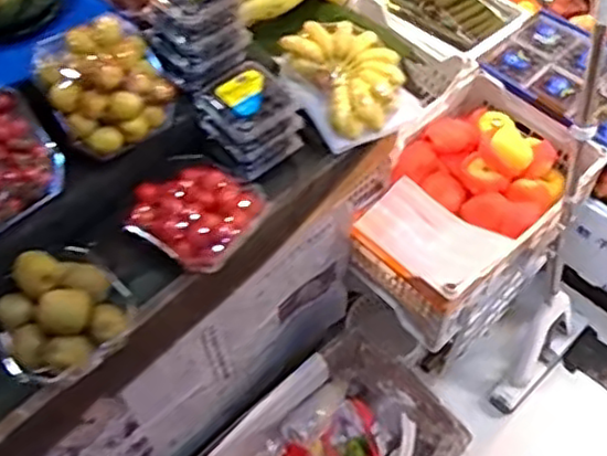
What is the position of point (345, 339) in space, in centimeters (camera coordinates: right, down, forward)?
(8.9, 23.3, 156.9)

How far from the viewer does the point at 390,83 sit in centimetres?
101.7

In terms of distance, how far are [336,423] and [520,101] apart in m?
0.820

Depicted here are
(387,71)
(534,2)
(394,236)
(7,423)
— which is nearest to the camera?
(7,423)

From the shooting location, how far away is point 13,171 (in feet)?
2.695

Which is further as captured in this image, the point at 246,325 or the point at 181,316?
the point at 246,325

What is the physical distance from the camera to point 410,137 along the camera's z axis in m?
1.612

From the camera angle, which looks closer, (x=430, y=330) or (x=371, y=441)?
(x=430, y=330)

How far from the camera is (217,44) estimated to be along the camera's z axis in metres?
0.920

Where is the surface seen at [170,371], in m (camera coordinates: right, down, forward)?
(-0.221, 0.237, 1.238)

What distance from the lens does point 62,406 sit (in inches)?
32.56

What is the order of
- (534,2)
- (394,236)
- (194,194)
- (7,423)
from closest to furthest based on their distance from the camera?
1. (7,423)
2. (194,194)
3. (394,236)
4. (534,2)

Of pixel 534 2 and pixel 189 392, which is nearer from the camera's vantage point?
pixel 189 392

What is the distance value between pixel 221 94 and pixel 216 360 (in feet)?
1.951

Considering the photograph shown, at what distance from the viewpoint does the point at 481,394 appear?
1760 mm

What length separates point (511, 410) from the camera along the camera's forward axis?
5.662 ft

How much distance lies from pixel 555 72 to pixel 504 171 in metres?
0.302

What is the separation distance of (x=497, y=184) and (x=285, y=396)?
2.062 feet

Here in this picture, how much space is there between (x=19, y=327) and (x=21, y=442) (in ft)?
0.403

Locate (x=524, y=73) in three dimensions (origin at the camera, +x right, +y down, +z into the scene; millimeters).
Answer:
(511, -357, 1689)

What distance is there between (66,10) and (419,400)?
102.7 centimetres

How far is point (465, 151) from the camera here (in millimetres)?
1590

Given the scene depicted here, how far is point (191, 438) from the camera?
147.8cm
